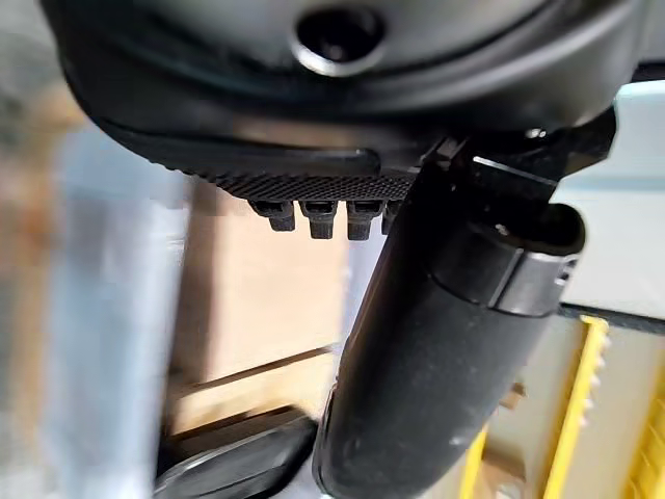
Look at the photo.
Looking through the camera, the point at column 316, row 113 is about 5.2cm away.
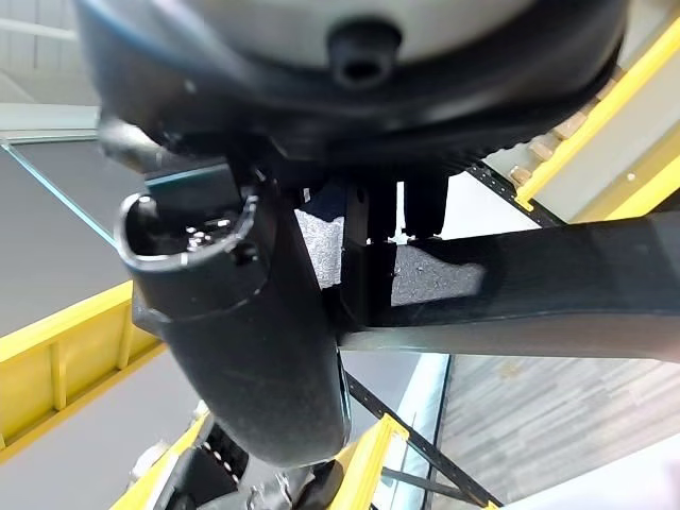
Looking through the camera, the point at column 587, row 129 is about 124.8cm away.
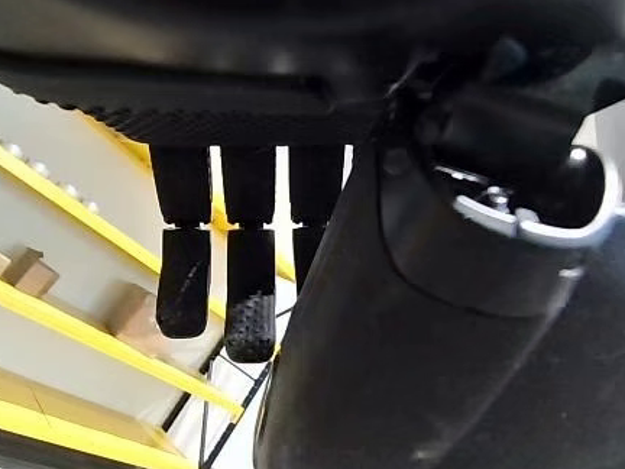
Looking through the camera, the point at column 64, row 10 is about 5.0cm away.
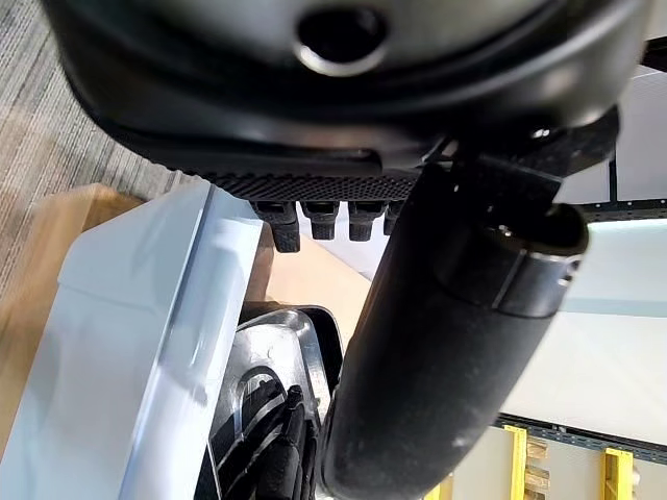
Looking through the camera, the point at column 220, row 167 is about 6.4cm away.
